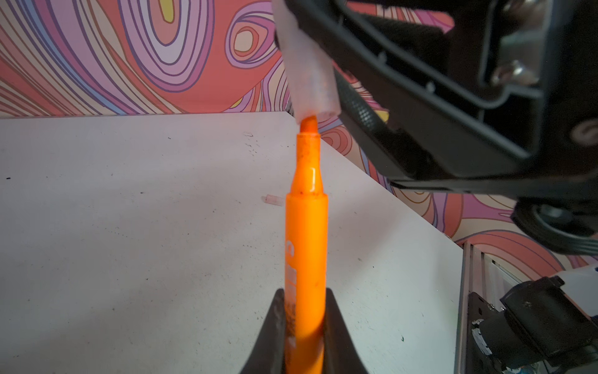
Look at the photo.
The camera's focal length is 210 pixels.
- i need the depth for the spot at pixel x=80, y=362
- Approximately 17.8 centimeters
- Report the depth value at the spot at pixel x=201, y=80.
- Approximately 55.1 centimeters
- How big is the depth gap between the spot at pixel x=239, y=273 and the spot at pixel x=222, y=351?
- Approximately 6.7 centimeters
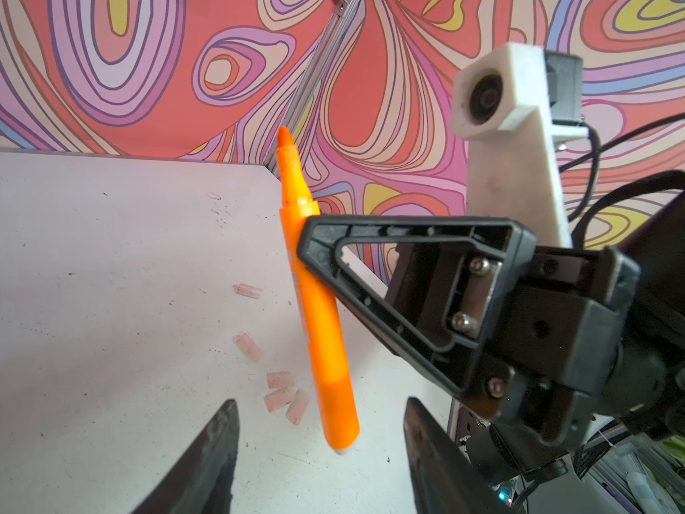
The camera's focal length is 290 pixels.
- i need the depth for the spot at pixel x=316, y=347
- Approximately 11.3 centimeters
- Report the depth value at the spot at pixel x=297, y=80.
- Approximately 75.8 centimeters
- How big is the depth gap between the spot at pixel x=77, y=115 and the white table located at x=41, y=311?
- Approximately 16.4 centimeters
